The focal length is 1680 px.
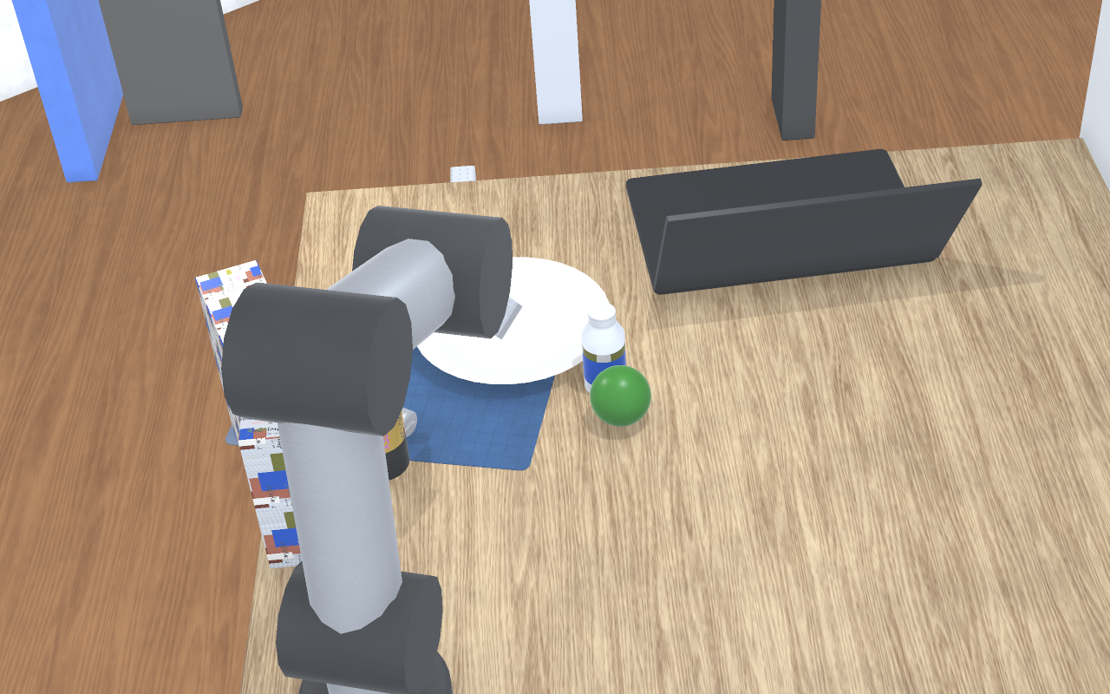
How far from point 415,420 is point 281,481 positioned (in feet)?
0.811

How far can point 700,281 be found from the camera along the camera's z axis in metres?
1.979

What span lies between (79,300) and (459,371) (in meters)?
1.810

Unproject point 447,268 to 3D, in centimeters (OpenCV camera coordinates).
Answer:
(-9.2, -6.7, 143.7)

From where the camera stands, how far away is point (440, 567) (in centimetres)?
168.8

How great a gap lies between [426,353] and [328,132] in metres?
2.087

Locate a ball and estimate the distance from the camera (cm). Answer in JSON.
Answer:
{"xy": [620, 396], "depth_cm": 178.5}

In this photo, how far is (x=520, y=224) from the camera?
2.126m

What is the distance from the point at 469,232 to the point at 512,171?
2.299m

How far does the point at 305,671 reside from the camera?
145.1 centimetres

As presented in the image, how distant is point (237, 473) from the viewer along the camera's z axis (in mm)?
3045

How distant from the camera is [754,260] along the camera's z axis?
1.937 meters

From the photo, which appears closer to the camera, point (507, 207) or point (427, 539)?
point (427, 539)

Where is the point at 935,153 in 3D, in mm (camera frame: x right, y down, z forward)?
(497, -252, 2189)

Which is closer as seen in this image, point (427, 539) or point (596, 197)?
point (427, 539)

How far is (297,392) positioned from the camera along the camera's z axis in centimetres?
125.9

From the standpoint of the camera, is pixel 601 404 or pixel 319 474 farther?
pixel 601 404

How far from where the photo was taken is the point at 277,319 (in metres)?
1.263
